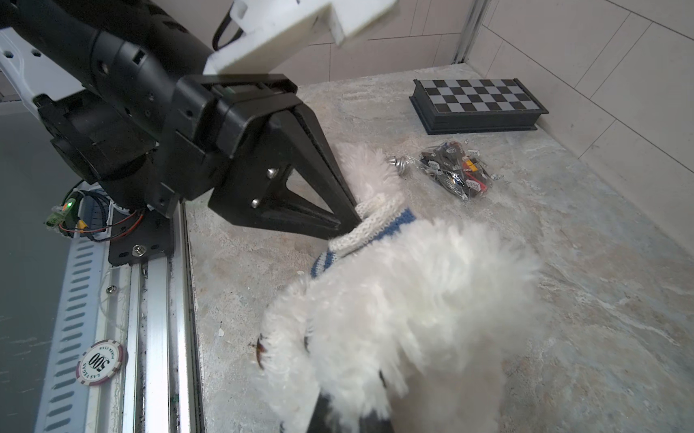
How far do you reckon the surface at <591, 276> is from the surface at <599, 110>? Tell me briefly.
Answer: That's roughly 12.8 inches.
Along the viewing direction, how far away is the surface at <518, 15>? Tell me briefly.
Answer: Close to 25.0 inches.
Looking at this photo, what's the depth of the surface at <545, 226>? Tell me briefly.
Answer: 17.3 inches from the camera.
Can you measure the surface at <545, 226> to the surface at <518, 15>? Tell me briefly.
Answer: Around 18.9 inches.
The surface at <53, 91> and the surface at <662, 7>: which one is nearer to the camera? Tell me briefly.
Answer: The surface at <53, 91> is closer.
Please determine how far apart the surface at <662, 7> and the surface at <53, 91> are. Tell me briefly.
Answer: Roughly 31.2 inches.
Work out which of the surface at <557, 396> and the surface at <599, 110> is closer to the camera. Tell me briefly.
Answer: Pretty sure it's the surface at <557, 396>.
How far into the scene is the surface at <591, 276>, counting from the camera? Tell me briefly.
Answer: Approximately 15.5 inches.
